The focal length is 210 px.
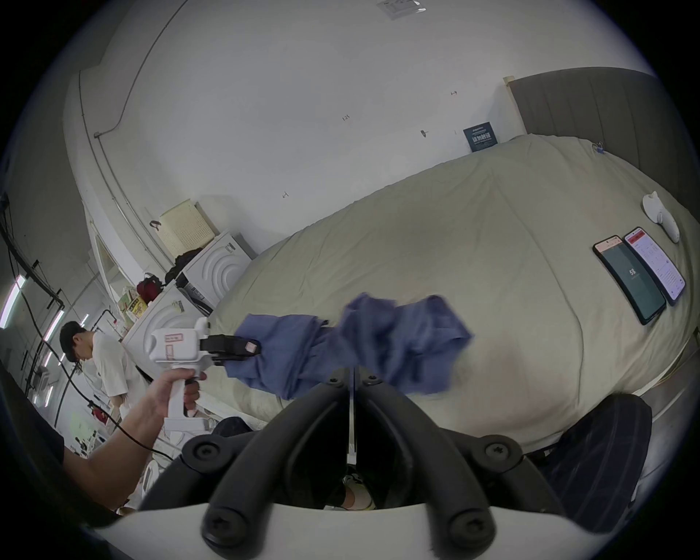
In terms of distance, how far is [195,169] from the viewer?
4.210 ft

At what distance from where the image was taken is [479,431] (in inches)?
5.76

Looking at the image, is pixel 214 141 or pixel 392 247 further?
pixel 214 141

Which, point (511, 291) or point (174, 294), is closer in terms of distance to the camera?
point (511, 291)

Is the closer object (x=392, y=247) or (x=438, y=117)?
(x=392, y=247)

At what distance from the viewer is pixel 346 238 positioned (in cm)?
72.8

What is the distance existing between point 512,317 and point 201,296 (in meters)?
1.57

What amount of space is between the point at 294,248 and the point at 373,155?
691 millimetres

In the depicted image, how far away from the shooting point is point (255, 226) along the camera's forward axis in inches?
61.23

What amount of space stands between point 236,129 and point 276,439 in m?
1.65

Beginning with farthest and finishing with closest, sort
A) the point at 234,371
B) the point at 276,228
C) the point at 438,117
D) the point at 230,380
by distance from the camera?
the point at 276,228, the point at 438,117, the point at 230,380, the point at 234,371

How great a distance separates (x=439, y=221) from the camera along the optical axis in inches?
18.68

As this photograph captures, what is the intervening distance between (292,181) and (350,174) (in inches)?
15.77

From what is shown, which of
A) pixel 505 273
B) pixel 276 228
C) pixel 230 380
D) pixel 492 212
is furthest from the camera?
pixel 276 228

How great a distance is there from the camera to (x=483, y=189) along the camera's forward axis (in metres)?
0.47

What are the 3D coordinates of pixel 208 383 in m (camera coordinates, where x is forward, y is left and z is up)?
(0.513, 0.460, -0.335)

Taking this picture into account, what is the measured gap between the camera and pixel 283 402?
31.6 cm

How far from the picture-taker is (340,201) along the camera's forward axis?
1.27m

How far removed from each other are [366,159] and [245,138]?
33.51 inches

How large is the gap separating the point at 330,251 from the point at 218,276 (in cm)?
108.6

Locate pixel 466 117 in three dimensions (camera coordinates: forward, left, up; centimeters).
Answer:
(77.0, -62.4, 87.5)

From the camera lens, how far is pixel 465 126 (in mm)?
803

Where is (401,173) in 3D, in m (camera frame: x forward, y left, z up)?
(1.072, -0.294, 0.616)
